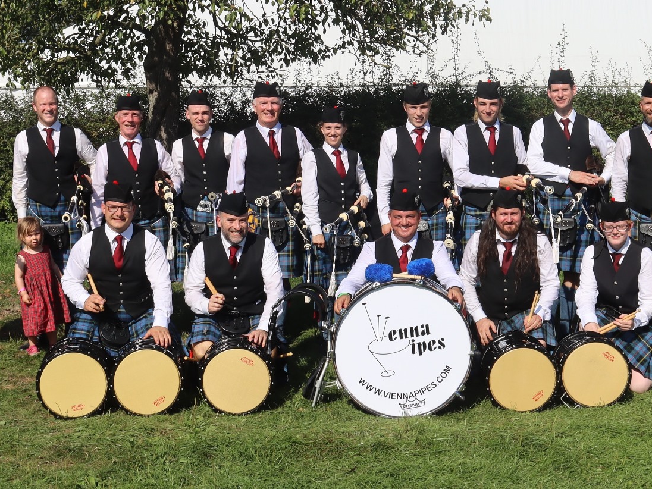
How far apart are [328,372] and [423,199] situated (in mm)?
1285

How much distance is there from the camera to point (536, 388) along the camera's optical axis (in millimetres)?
4313

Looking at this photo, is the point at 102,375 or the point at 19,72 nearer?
the point at 102,375

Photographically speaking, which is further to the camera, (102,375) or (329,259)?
(329,259)

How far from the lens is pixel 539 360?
4301mm

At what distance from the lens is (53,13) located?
7207 millimetres

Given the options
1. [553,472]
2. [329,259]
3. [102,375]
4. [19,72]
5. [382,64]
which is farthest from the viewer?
[382,64]

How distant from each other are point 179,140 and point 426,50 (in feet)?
13.1

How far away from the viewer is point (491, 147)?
17.9 feet

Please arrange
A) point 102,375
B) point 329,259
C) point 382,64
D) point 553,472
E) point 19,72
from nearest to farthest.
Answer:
point 553,472 → point 102,375 → point 329,259 → point 19,72 → point 382,64

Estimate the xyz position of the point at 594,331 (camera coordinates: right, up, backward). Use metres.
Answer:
(1.38, -0.45, -4.54)

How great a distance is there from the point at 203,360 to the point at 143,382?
310mm

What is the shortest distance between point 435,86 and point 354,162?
4540 millimetres

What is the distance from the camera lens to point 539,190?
18.0 ft

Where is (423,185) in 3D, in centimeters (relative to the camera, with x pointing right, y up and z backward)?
(61, 37, -547)

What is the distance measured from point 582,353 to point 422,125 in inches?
73.6

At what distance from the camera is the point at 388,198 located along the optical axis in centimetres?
556

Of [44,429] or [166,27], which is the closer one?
[44,429]

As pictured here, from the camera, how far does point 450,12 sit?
755 centimetres

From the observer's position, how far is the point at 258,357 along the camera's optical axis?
171 inches

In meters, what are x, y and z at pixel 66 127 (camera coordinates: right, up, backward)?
(-1.64, 0.74, -5.48)

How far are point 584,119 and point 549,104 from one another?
13.8ft

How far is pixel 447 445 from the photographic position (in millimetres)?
3833
